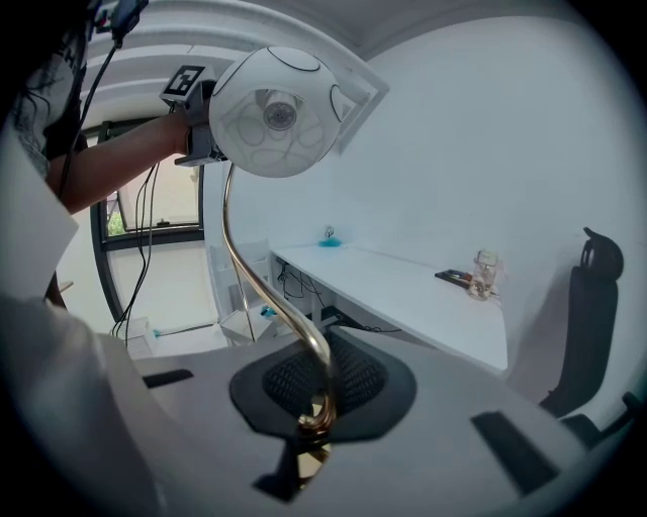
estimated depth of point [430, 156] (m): 0.658
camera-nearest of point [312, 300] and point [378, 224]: point [378, 224]
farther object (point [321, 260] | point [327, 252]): point [327, 252]
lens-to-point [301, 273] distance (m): 1.136
